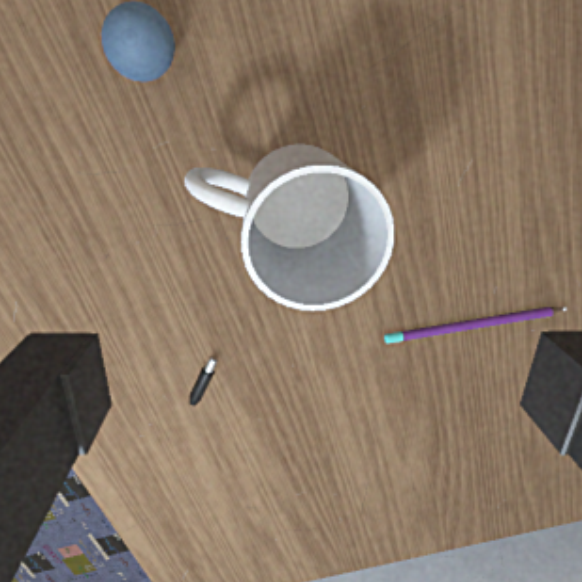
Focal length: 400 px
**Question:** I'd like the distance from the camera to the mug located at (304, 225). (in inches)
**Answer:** ~11.4 in

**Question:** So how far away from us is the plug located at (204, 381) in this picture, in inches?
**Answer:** ~13.2 in

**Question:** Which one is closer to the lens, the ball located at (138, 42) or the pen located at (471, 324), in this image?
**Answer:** the ball

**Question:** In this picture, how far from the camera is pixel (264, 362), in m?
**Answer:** ~0.345 m

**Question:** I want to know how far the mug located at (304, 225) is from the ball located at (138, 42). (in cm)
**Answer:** ~15.1 cm

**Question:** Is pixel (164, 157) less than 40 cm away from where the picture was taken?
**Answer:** yes

